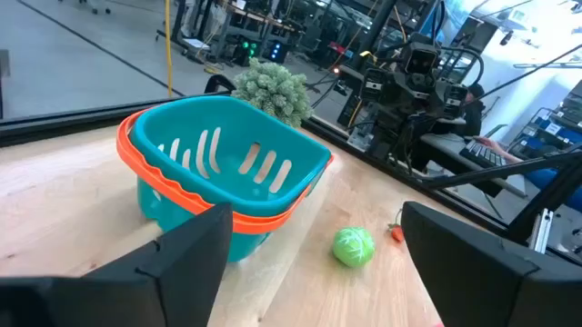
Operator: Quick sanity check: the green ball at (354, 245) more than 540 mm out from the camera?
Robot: No
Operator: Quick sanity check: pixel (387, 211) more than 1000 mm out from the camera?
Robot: No
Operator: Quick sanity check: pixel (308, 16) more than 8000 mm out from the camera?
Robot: No
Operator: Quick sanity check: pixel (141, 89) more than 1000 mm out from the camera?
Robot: Yes
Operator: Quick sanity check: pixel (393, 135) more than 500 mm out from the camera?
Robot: Yes
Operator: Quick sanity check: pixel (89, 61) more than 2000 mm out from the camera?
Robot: Yes
